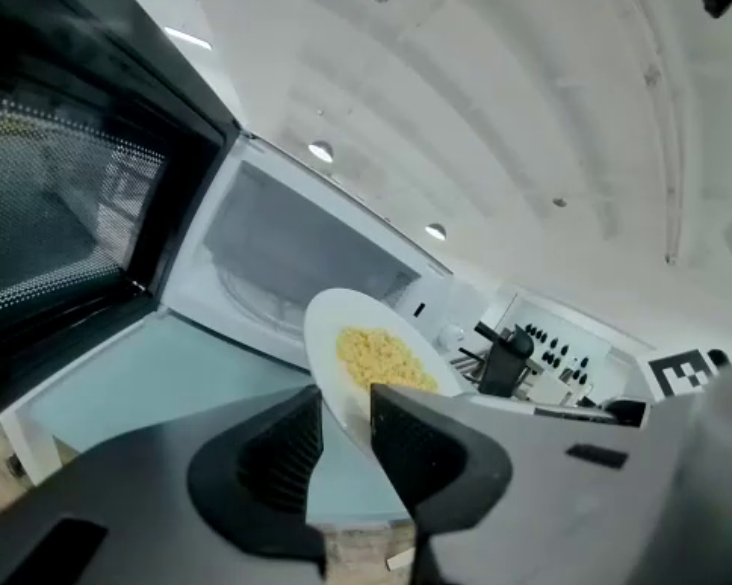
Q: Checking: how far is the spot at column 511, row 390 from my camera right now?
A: 1.44m.
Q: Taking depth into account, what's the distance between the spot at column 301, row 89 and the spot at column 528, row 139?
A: It comes to 3.95m.
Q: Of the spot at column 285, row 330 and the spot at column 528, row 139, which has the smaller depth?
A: The spot at column 285, row 330 is nearer.
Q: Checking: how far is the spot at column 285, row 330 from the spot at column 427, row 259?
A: I get 0.23m.
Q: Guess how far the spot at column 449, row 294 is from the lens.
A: I'd say 0.33m.
